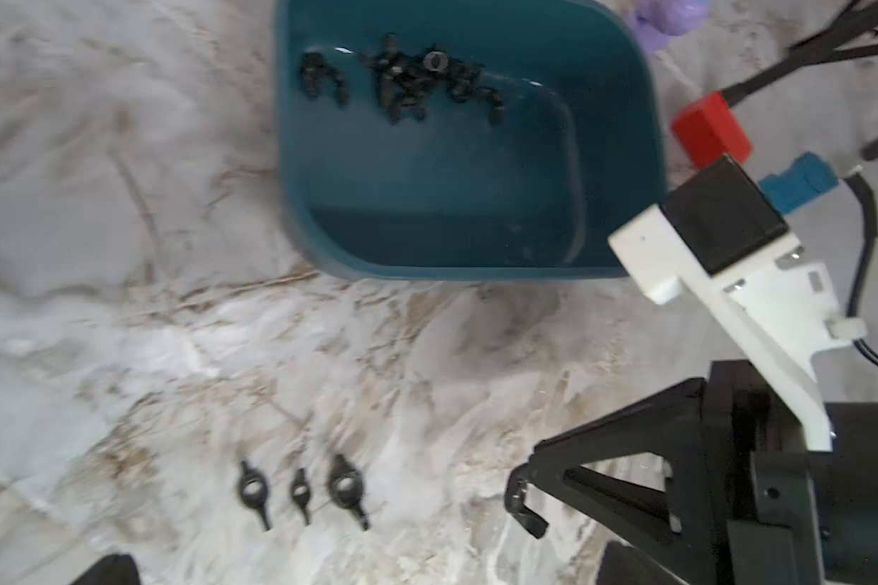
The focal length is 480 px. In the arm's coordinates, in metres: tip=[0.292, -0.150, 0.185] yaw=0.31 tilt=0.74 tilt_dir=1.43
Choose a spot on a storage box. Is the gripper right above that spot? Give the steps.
Storage box: at (434, 193)
Going straight down, the gripper lands at: (251, 465)
Gap right in the picture ≈ 0.108 m
Gap up in the picture ≈ 0.154 m
Picture right, in the arm's axes = (cos(yaw), sin(yaw)) = (cos(0.31), sin(0.31)) = (0.952, 0.305)
Picture up, in the arm's axes = (-sin(yaw), cos(yaw)) = (-0.305, 0.952)
Move = gap right × picture right + gap up × picture up = 0.108 × (0.952, 0.305) + 0.154 × (-0.305, 0.952) = (0.056, 0.180) m
Goal = tip + move = (0.292, -0.150) + (0.056, 0.180) = (0.348, 0.030) m
Length of the move = √(0.056² + 0.180²) = 0.189 m
Lined up (within 0.02 m)? 0.189 ≥ 0.02, so no
